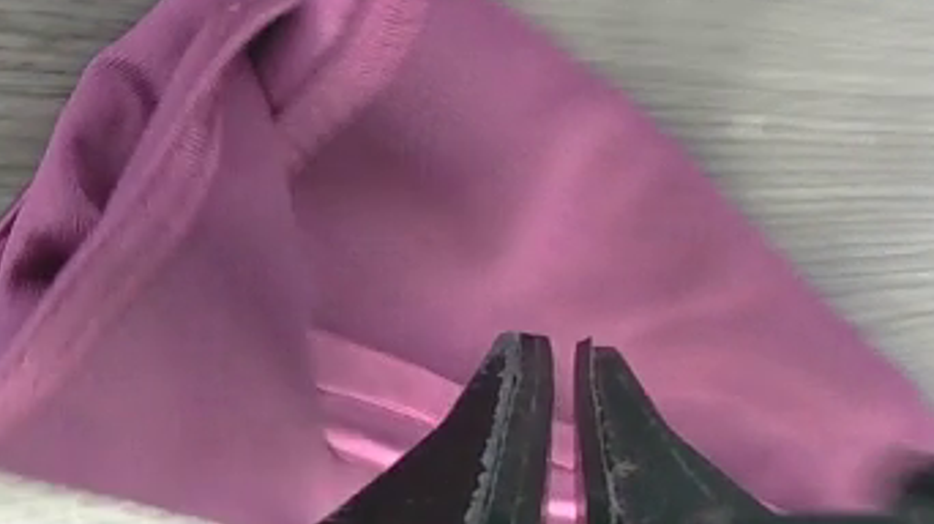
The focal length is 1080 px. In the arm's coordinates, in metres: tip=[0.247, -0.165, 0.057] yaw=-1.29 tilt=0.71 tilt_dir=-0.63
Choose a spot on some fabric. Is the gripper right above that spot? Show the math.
Fabric: at (334, 173)
Where the gripper would land: (444, 265)
Error right in the image ≈ -0.018 m
Error up in the image ≈ 0.021 m
Image right, in the arm's axes = (cos(yaw), sin(yaw)) = (cos(-1.29), sin(-1.29)) = (0.277, -0.961)
Image up, in the arm's axes = (-sin(yaw), cos(yaw)) = (0.961, 0.277)
Move = error right × image right + error up × image up = -0.018 × (0.277, -0.961) + 0.021 × (0.961, 0.277) = (0.015, 0.023) m
Target = tip + move = (0.247, -0.165) + (0.015, 0.023) = (0.262, -0.142) m
Distance to move = √(0.015² + 0.023²) = 0.027 m
Lined up (within 0.02 m)? 0.027 ≥ 0.02, so no
